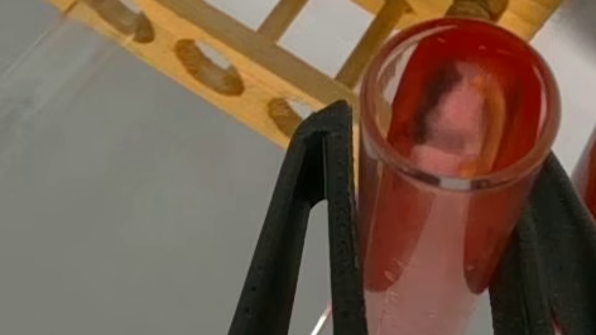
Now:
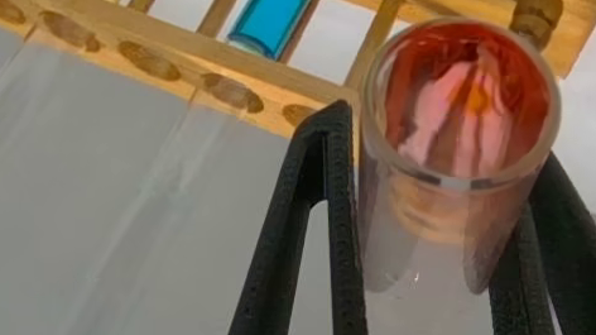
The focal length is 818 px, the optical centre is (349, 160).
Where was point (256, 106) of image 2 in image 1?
[146, 36]
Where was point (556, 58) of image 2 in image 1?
hidden
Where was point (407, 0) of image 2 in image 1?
out of view
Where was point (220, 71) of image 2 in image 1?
out of view
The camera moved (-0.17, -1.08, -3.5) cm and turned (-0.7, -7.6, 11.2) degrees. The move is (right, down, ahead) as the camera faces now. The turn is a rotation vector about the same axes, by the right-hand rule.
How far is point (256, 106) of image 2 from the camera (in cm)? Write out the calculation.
Match in image 1: (146, 36)
Lens distortion: small
Without the rotation = (146, 36) rotated by (0.7, 7.6, -11.2) degrees = (237, 59)
Disparity in y = 59 − 106 = -47 px
Pixels from centre = 59 − 160 = -101 px
Depth = (focal length × move down − pixels from centre × move ahead) / disparity = (818 × (-1.08) − (-101) × (-3.5)) / (-47) = (-883.44 − 353.5) / (-47) = -1236.94 / (-47) = 26.3 cm
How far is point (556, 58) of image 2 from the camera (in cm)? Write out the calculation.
Match in image 1: hidden, so can't triangulate
Depth ≈ 30.5 cm
